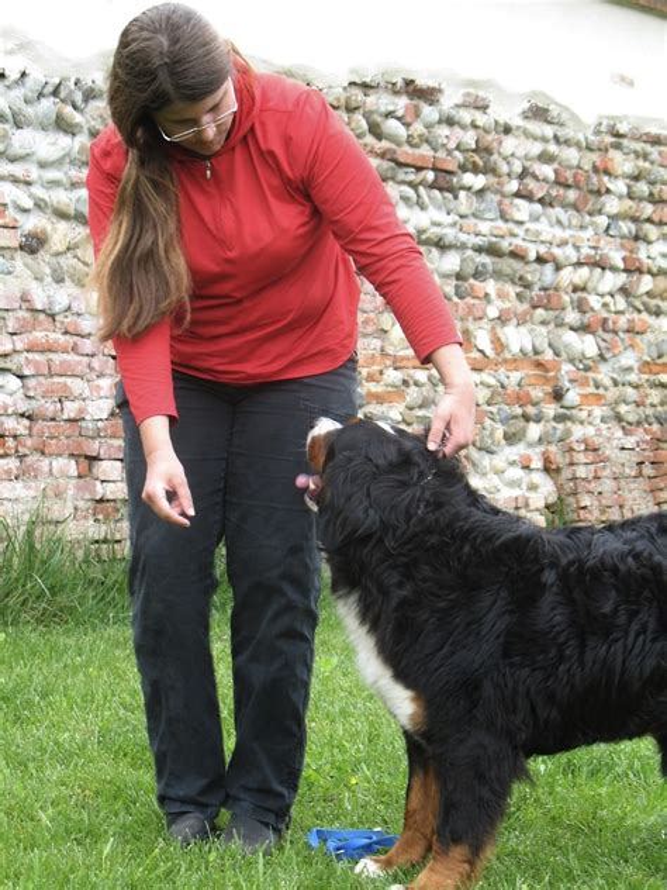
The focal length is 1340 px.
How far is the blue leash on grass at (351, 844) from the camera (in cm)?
371.1
